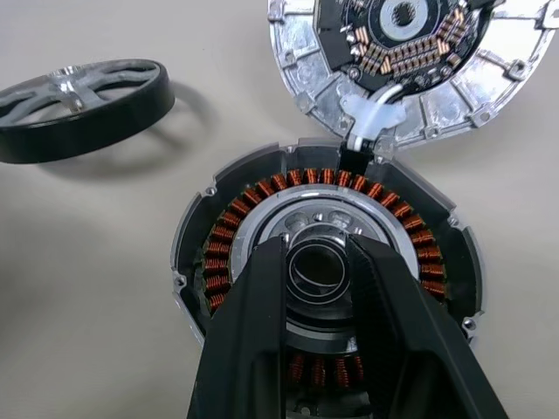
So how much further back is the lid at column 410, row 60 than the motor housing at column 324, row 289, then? Estimated 2.1 centimetres.
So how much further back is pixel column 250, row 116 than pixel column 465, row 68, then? Estimated 6.4 centimetres.
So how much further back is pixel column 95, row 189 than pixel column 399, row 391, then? Estimated 9.4 centimetres.
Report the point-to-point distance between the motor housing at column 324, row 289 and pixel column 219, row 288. It's about 3.1 centimetres.
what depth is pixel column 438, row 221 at I'd say 11.5 centimetres.
